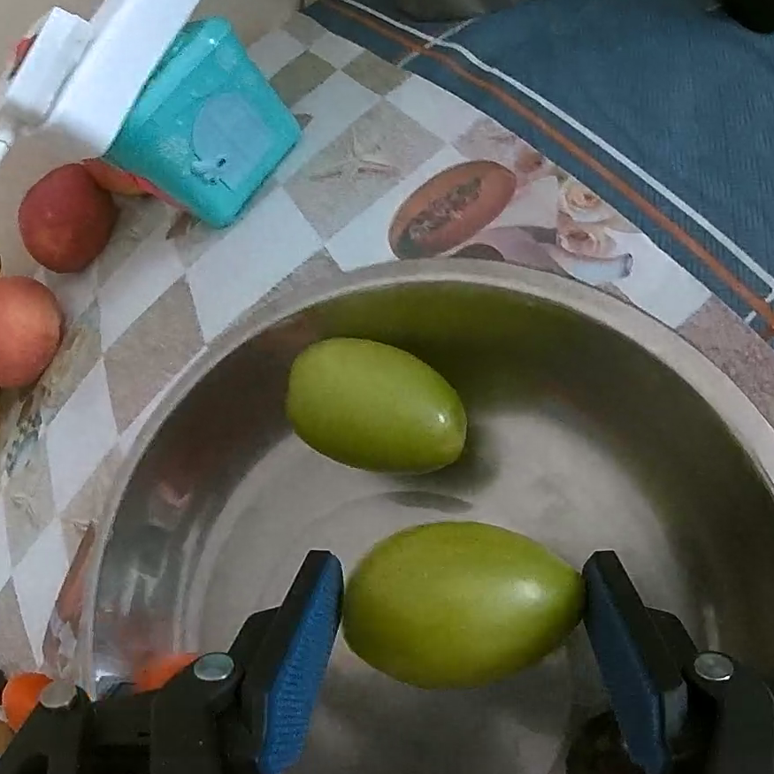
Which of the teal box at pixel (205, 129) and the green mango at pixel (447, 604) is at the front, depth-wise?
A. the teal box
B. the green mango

B

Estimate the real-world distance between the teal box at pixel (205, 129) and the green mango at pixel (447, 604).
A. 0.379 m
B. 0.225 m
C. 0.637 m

B

